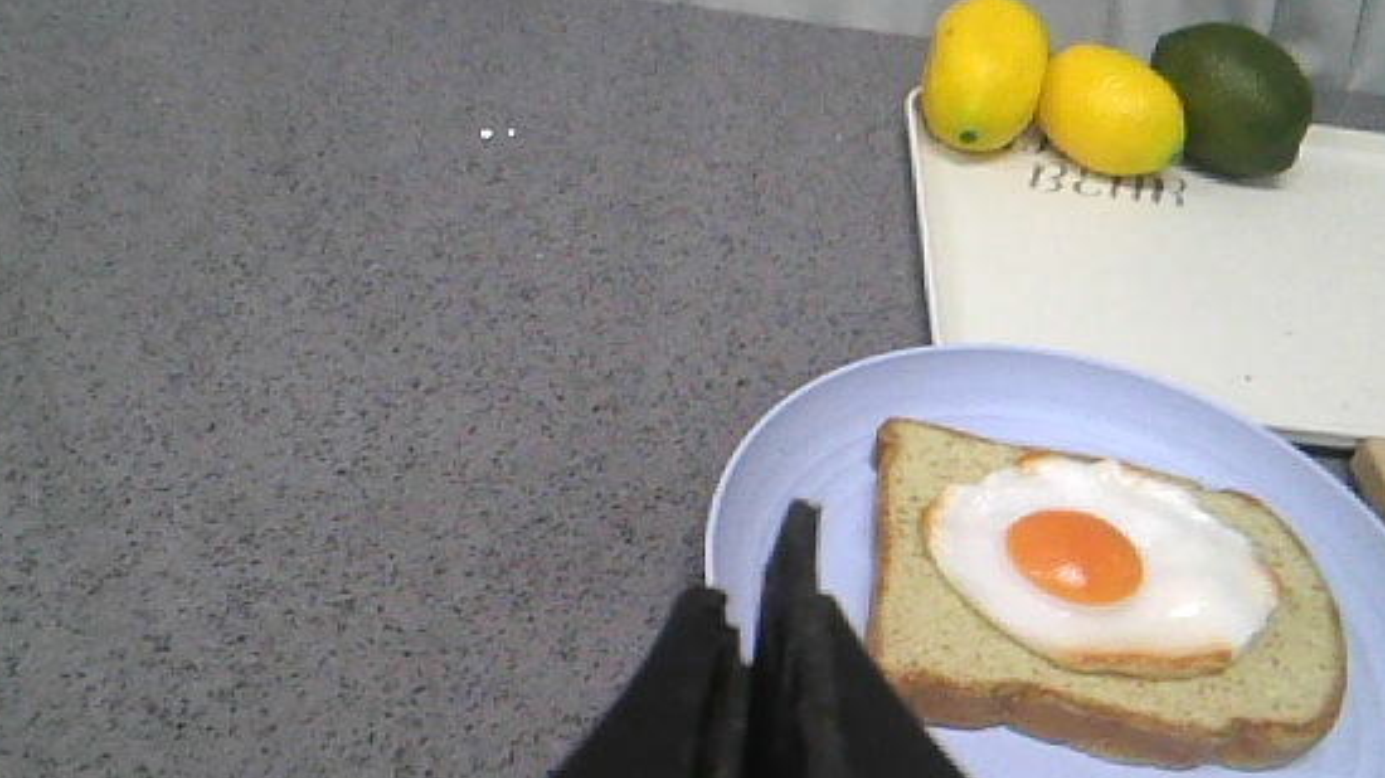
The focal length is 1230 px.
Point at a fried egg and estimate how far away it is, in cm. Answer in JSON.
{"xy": [1096, 557], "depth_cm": 36.8}
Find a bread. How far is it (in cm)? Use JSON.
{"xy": [1257, 713], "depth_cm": 35.1}
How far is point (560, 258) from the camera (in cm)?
51.8
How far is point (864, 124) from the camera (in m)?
0.64
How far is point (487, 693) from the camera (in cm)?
35.2
